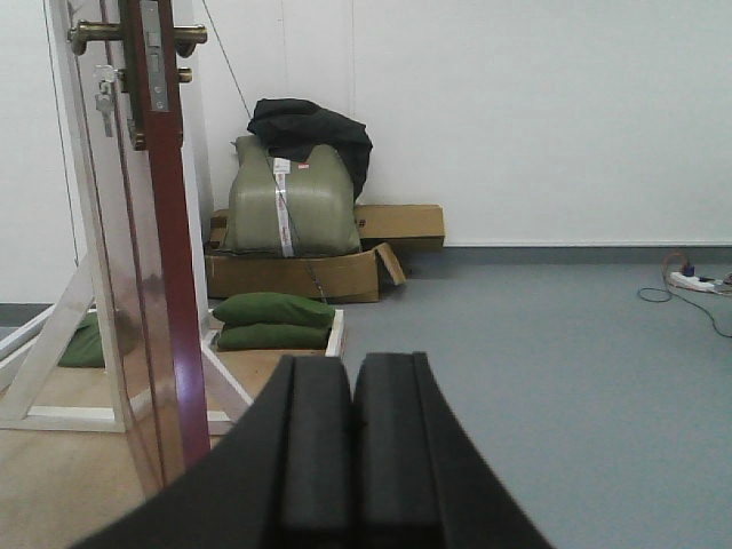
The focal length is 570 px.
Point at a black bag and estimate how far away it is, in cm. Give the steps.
Pixel: (311, 119)
Endpoints: (255, 107), (368, 166)
Span in pixels = sqrt((368 - 255)**2 + (166 - 107)**2) = 127 px
Actual span ~ 62.3 cm
Depth = focal length * actual span / span in pixels = 570 * 62.3 / 127 = 279.6 cm
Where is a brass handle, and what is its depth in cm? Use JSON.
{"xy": [93, 37], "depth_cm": 73.5}
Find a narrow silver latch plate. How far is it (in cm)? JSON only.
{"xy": [152, 62], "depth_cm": 75.8}
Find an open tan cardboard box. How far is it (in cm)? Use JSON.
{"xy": [292, 278], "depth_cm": 262.7}
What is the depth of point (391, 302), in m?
2.682
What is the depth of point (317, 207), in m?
2.561
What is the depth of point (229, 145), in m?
3.053
